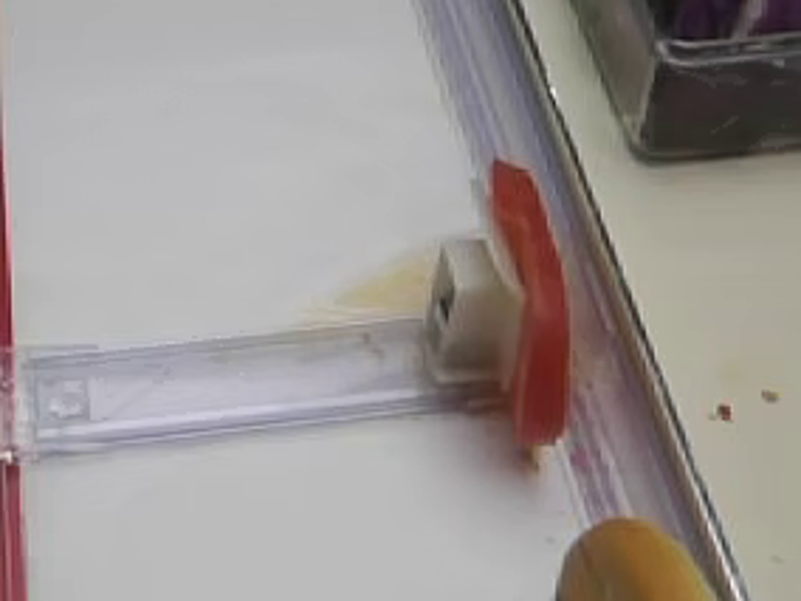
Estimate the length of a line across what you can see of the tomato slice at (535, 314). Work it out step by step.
Physical size ≈ 7.3 cm
Edges: (521, 168), (547, 440)
Apparent size = √((547 - 521)² + (440 - 168)²) = 273 px
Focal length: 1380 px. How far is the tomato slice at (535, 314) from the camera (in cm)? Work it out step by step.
Distance from the camera = focal length · physical size / apparent size = 1380 · 7.3 / 273 = 36.9 cm
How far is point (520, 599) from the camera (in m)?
0.357
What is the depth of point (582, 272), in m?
0.407
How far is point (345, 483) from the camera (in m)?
0.377
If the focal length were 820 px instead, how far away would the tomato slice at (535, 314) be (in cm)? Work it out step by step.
Distance from the camera = focal length · physical size / apparent size = 820 · 7.3 / 273 = 21.9 cm
